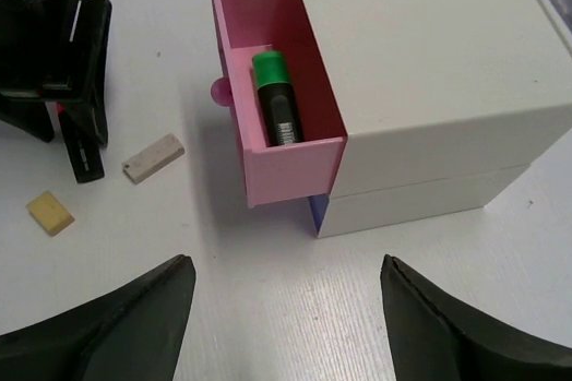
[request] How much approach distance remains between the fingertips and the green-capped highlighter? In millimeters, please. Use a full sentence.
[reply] The gripper's remaining advance to be level with the green-capped highlighter is 189 mm.
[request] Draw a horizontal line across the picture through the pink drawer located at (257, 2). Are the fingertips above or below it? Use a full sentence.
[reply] The fingertips appear below the pink drawer located at (257, 2) in the picture.
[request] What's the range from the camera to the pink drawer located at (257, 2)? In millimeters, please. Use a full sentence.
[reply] The pink drawer lies at roughly 316 mm from the camera.
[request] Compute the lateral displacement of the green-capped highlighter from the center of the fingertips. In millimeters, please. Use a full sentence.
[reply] Laterally, the green-capped highlighter lies away from the gripper tips by 16 mm left.
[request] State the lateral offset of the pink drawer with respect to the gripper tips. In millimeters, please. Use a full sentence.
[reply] The off-center distance of the pink drawer from the gripper centerline is 31 mm left.
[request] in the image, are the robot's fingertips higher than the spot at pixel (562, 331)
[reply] Yes.
